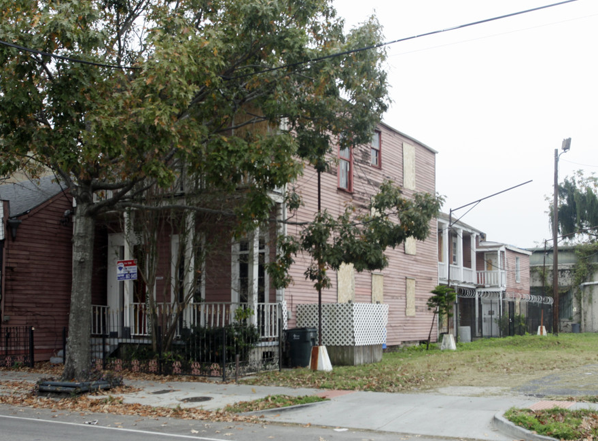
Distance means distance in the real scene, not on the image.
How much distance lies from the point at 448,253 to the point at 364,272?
11025 mm

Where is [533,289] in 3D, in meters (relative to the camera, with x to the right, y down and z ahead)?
(16.86, 4.94, 47.47)

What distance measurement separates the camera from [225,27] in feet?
44.7

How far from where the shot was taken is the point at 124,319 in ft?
60.8

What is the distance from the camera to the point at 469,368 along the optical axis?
17.7 m

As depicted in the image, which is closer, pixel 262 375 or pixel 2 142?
pixel 2 142

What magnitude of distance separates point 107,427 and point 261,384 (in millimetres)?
5240

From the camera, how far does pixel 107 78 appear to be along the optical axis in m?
13.0

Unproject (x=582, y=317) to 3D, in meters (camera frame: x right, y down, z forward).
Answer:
(19.17, 6.57, 44.59)

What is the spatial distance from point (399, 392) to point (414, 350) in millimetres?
11427

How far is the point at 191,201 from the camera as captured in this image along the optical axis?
53.8 ft

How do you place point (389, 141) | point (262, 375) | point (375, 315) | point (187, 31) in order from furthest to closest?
point (389, 141)
point (375, 315)
point (262, 375)
point (187, 31)

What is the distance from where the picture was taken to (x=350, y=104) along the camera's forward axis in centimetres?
1458

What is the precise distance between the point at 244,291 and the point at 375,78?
676 cm

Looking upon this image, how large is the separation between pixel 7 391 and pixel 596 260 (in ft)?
135

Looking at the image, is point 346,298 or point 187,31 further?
point 346,298

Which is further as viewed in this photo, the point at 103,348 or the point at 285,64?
the point at 103,348

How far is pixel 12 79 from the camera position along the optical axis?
1198 cm

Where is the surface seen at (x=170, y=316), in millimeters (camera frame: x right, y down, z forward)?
(-3290, 2448, 16692)

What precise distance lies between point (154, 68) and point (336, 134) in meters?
4.96

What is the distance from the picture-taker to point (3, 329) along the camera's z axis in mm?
18377

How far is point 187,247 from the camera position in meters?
17.3

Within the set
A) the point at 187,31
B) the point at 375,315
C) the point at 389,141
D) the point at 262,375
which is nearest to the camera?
the point at 187,31
